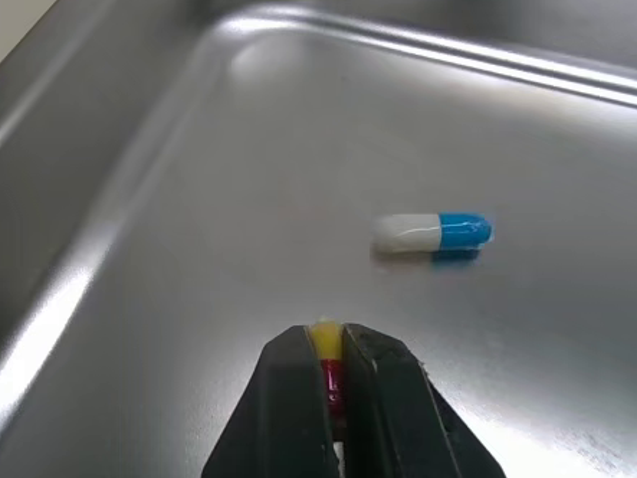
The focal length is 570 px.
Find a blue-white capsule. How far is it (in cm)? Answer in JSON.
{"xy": [445, 231], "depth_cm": 11.2}
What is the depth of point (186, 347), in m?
0.109
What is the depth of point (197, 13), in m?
0.143
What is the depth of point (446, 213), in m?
0.115
